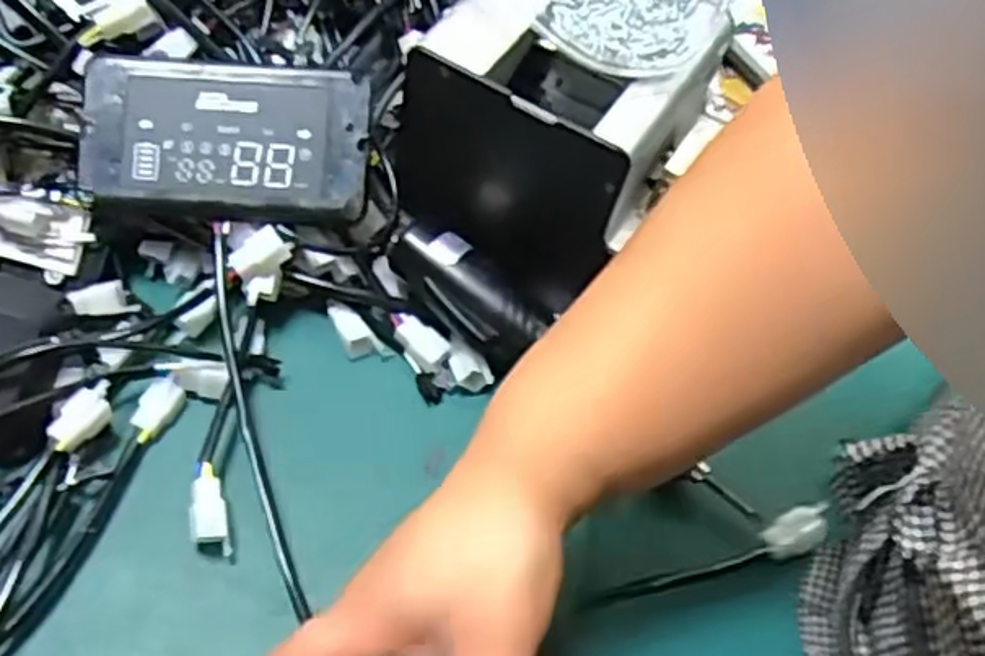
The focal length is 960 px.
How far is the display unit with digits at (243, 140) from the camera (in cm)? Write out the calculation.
Endpoints: (80, 133), (367, 152)
Physical size ≈ 15.4 cm
Apparent size = √((367 − 80)² + (152 − 133)²) = 288 px
Depth = focal length × physical size / apparent size = 960 × 15.4 / 288 = 51.3 cm
